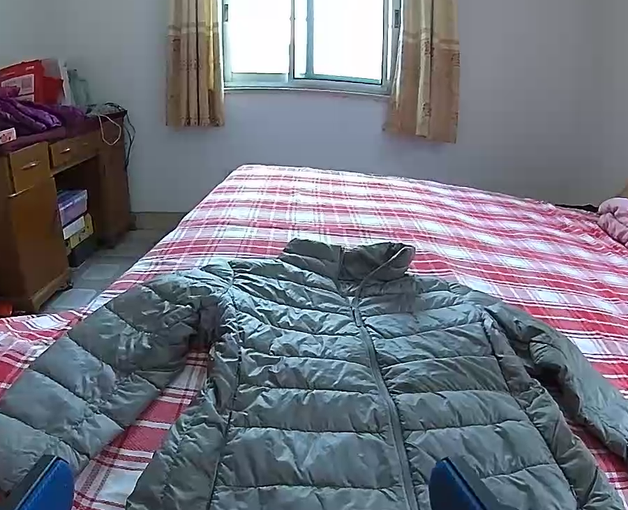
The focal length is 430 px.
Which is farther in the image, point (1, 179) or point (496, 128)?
point (496, 128)

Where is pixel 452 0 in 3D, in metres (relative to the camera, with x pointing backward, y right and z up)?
(-2.019, 0.813, 1.451)

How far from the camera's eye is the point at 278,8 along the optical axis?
2255 millimetres

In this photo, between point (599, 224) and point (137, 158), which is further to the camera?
point (137, 158)

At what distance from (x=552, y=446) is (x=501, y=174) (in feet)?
7.66

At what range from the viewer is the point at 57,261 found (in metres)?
1.76

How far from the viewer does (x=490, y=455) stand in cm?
38.8

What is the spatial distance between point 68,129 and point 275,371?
73.30 inches

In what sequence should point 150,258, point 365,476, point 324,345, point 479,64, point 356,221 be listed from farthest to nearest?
point 479,64 → point 356,221 → point 150,258 → point 324,345 → point 365,476

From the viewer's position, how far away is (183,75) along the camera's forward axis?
2.23 m

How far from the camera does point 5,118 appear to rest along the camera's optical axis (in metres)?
1.41

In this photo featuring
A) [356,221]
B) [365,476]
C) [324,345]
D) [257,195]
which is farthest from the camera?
[257,195]

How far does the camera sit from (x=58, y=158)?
5.638 ft

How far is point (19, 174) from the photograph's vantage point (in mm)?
1421

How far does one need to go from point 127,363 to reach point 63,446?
14.3cm

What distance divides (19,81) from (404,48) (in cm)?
208.1

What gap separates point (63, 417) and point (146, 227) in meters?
2.44

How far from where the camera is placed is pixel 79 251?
2.08m

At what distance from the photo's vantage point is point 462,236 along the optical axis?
1078 millimetres

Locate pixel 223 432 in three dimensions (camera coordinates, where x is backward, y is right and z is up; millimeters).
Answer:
(-379, -85, -168)

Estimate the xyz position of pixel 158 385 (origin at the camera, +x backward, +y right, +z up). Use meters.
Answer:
(-0.446, -0.175, -0.145)

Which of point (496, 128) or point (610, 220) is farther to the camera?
point (496, 128)

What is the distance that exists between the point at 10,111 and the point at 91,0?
1.20 metres
